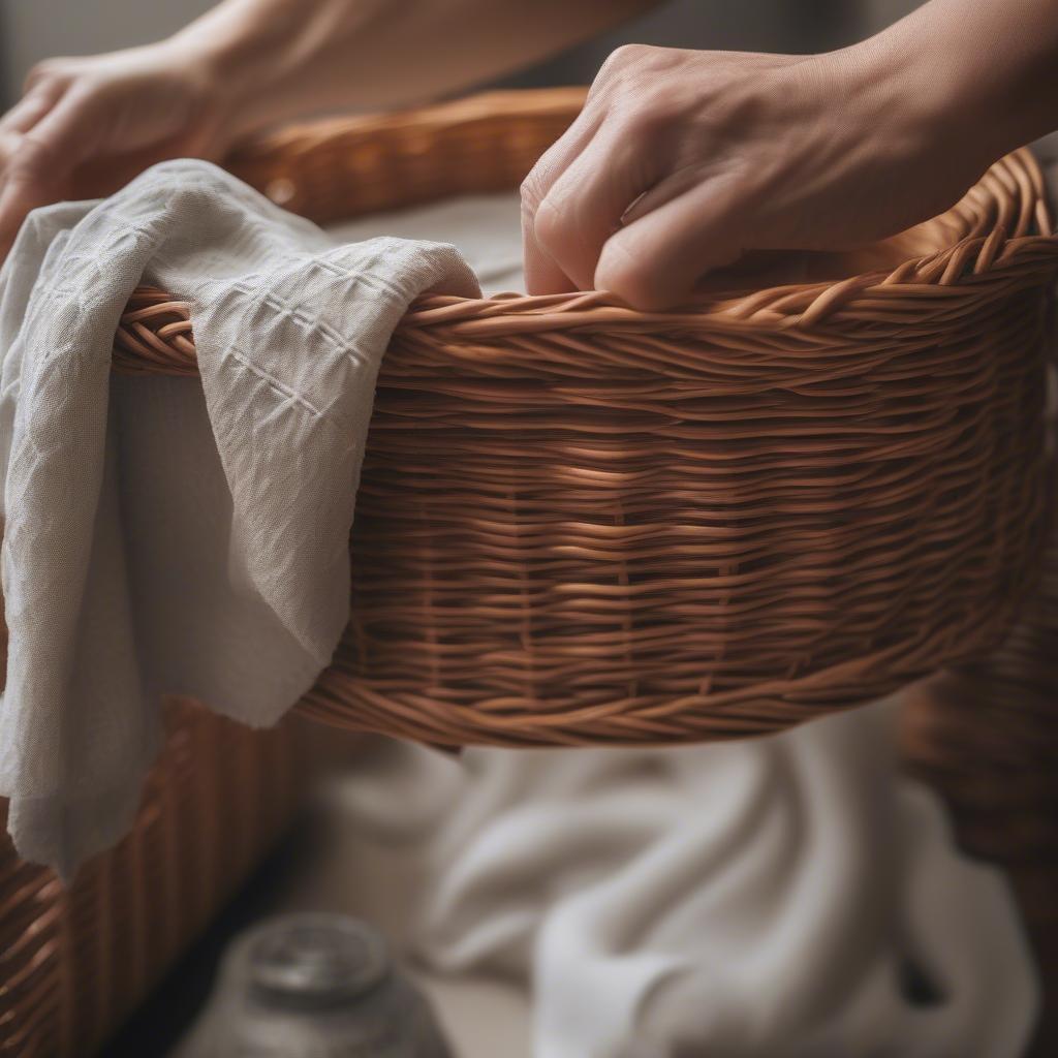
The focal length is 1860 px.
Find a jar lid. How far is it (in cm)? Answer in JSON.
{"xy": [316, 960], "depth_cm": 87.0}
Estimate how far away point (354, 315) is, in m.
0.58
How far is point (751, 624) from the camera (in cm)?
64.3
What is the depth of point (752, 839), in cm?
94.7
